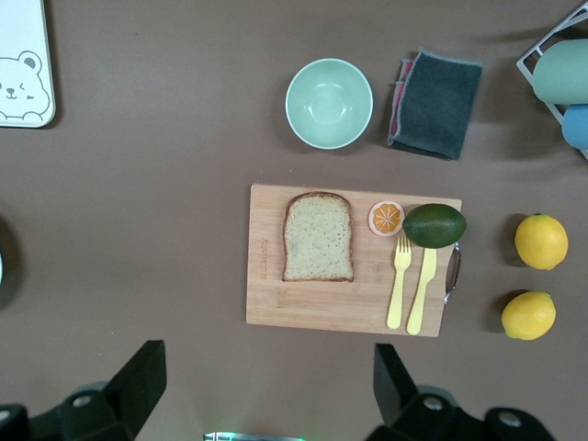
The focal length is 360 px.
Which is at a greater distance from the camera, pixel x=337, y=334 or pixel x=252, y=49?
Pixel x=337, y=334.
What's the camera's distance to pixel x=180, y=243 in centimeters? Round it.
Roughly 59 cm.
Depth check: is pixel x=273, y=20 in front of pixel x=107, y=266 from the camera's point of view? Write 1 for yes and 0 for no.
1
